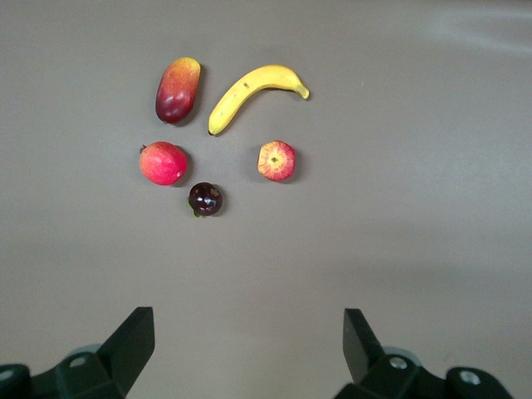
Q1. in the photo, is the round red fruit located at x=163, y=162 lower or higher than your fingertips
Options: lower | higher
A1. higher

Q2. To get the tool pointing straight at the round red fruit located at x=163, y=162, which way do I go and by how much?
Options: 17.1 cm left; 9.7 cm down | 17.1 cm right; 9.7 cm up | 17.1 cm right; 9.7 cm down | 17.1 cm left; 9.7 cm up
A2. 17.1 cm left; 9.7 cm up

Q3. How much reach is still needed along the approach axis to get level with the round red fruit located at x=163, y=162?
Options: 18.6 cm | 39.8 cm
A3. 39.8 cm

